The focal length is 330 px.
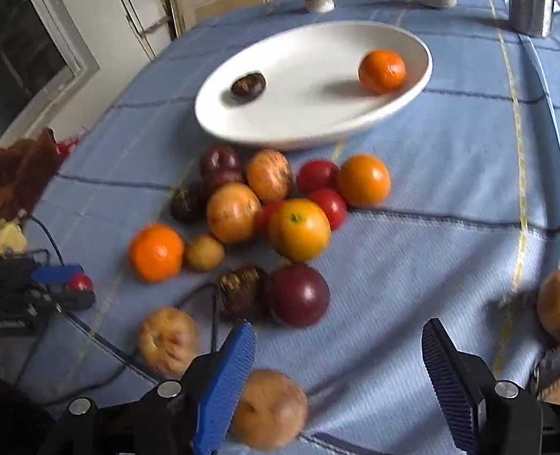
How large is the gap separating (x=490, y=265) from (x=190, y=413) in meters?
0.19

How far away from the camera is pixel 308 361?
0.607 feet

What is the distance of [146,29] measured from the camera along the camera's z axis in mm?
1381

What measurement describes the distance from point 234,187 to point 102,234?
20.1 cm

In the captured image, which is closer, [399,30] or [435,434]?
[435,434]

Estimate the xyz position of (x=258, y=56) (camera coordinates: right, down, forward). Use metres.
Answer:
(-0.037, -0.230, 0.403)

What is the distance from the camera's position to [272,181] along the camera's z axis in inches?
9.72

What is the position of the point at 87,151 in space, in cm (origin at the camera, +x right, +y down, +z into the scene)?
(-34.0, -13.1, 49.1)

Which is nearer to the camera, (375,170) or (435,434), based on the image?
(435,434)

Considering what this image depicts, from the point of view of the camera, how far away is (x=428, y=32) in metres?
0.38

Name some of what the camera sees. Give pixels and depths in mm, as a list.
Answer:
- plate (284,117): 321 mm
- brown potato-like fruit (269,408): 143 mm

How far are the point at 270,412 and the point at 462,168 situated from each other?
0.717 feet

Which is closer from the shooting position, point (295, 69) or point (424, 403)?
point (424, 403)

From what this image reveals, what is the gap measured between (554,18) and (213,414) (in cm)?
66.7

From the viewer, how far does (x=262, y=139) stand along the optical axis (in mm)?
260

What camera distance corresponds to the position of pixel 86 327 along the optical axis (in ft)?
0.87

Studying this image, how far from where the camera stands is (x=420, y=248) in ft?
0.66

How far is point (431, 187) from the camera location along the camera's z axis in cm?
22.6
